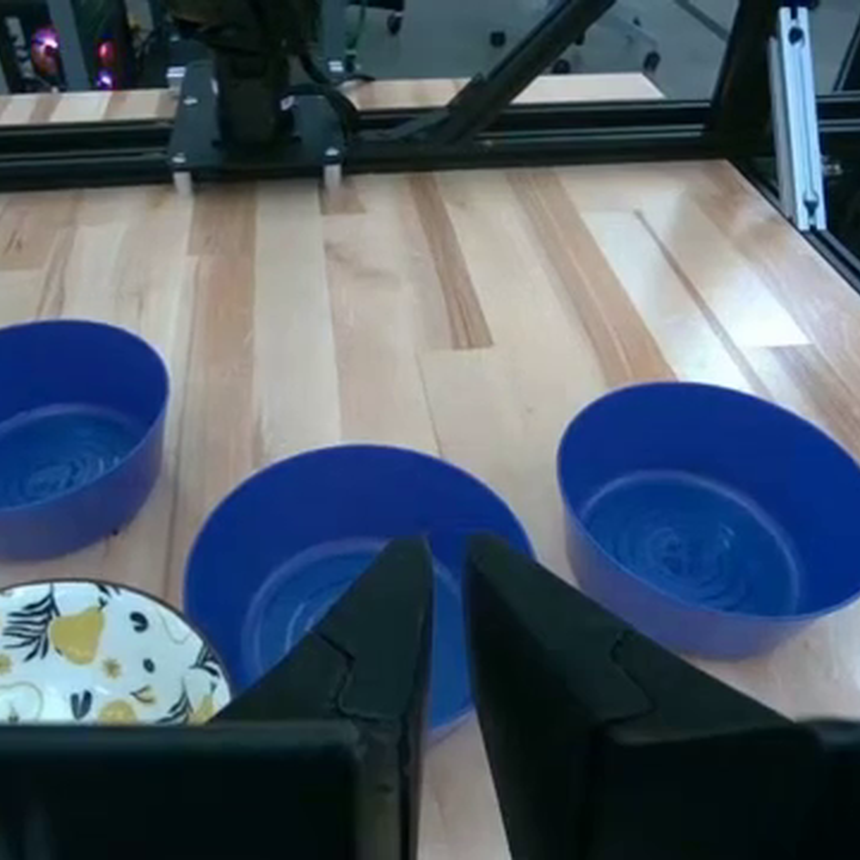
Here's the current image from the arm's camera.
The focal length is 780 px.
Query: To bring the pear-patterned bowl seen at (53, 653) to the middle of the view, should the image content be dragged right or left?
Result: right
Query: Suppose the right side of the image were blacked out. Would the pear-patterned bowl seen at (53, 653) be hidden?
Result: no
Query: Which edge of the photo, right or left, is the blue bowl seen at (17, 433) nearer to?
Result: left
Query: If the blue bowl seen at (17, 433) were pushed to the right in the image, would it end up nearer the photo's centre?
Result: yes
